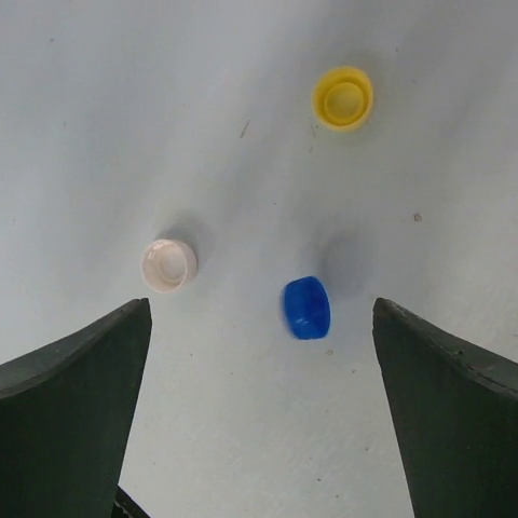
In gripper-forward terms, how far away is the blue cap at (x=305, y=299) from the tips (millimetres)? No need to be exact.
36 mm
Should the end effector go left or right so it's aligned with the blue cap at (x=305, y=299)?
right
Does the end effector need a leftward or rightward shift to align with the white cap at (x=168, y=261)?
left
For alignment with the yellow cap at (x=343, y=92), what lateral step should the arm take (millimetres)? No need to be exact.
42 mm right
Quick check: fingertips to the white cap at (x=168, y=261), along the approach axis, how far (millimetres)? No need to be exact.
76 mm
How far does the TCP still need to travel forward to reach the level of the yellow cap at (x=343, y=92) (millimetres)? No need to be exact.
119 mm
